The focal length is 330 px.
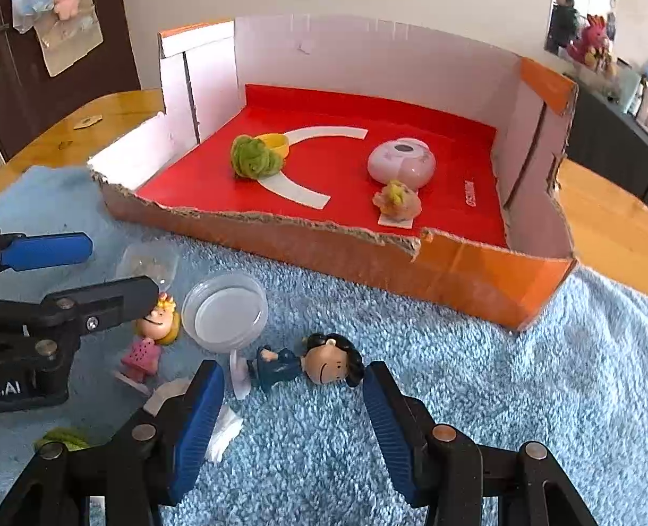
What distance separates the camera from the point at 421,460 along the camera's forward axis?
0.211ft

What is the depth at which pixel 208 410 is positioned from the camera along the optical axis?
3.43 inches

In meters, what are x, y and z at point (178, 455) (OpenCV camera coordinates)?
(-0.032, 0.044, 0.060)

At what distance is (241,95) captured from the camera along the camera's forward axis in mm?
314

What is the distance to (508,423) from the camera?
0.117m

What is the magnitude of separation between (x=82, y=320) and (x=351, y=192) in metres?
0.178

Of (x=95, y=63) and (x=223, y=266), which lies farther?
(x=95, y=63)

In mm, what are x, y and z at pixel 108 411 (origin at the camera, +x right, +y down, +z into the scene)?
(-96, 66, 113)

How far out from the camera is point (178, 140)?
251 mm

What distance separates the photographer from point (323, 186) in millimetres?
223

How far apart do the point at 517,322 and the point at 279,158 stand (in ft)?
0.607

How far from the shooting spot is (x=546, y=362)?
0.451ft

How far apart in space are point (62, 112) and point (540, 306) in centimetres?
153.5

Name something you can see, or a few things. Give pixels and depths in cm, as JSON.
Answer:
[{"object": "dark-haired figurine", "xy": [309, 363], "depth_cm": 12.4}, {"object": "blonde figurine", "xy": [152, 329], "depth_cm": 13.2}, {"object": "blue towel", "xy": [479, 371], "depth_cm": 13.5}]

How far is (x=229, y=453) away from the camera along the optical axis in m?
0.109

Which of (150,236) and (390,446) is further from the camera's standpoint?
(150,236)

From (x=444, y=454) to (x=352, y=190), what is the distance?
7.18 inches

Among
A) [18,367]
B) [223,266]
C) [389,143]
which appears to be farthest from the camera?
[389,143]
